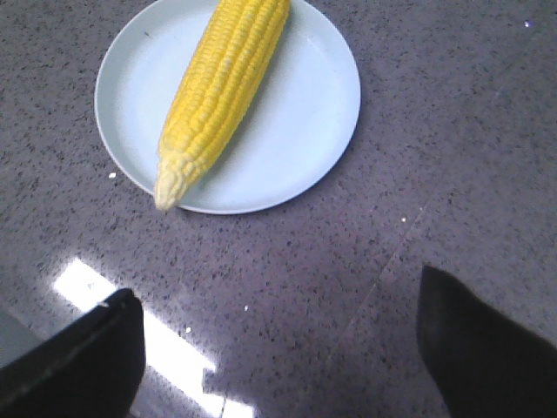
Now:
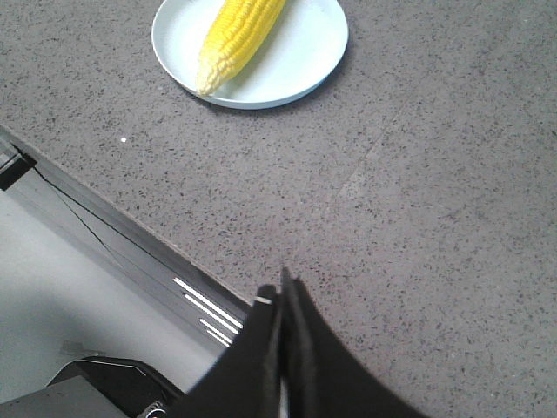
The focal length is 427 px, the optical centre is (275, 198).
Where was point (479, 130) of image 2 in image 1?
[527, 235]
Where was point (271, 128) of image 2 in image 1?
[258, 235]
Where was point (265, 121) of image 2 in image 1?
[250, 224]
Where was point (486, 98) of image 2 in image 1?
[538, 186]
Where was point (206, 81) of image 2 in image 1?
[168, 194]
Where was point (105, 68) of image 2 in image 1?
[39, 144]
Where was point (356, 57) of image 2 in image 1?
[370, 123]
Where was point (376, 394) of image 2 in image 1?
on the gripper
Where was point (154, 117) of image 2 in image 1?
[106, 221]
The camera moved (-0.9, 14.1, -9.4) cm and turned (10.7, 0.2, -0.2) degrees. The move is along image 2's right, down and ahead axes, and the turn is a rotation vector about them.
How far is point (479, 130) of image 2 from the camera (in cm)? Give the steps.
Same point in image 1: (527, 235)
Lens distortion: small
Corrected for the turn = (527, 235) rotated by (-10.7, -0.2, 0.2) degrees = (533, 318)
Disparity in y = 318 − 130 = 188 px
Pixels from centre = 318 − 198 = 120 px
Depth = (focal length × move down − pixels from centre × move ahead) / disparity = (427 × 14.1 − 120 × (-9.4)) / 188 = (6020.7 − (-1128)) / 188 = 7148.7 / 188 = 38.0 cm
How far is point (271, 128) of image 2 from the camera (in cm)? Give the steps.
Same point in image 1: (258, 235)
Lens distortion: small
Corrected for the turn = (258, 235) rotated by (-10.7, -0.2, 0.2) degrees = (256, 318)
Disparity in y = 318 − 128 = 190 px
Pixels from centre = 318 − 198 = 120 px
Depth = (focal length × move down − pixels from centre × move ahead) / disparity = (427 × 14.1 − 120 × (-9.4)) / 190 = (6020.7 − (-1128)) / 190 = 7148.7 / 190 = 37.6 cm
